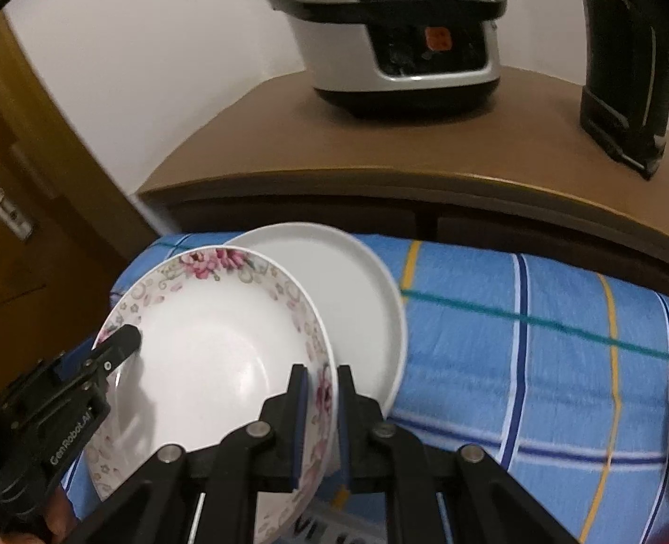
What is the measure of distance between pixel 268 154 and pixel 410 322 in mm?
203

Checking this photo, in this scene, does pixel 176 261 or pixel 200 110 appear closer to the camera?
pixel 176 261

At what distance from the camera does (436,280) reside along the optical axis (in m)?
0.184

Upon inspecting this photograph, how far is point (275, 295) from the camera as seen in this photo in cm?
14.5

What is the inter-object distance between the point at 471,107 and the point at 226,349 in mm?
301

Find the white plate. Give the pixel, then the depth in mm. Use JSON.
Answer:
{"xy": [354, 300], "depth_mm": 190}

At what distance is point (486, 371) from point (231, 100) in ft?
1.889

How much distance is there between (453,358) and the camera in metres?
0.151

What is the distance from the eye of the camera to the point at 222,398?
131 millimetres

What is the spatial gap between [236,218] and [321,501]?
288 mm

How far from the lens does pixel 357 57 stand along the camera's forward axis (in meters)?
0.189

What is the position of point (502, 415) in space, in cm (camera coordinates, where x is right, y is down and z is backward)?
(9.3, 7.4, -12.3)

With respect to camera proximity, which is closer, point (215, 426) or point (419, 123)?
point (215, 426)

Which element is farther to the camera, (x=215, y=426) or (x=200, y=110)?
(x=200, y=110)

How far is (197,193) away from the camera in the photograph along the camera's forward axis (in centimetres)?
29.3

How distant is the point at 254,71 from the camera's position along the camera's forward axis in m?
0.492

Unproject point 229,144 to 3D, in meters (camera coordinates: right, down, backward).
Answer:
(-0.124, -0.159, -0.312)

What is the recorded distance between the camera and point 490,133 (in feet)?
0.676
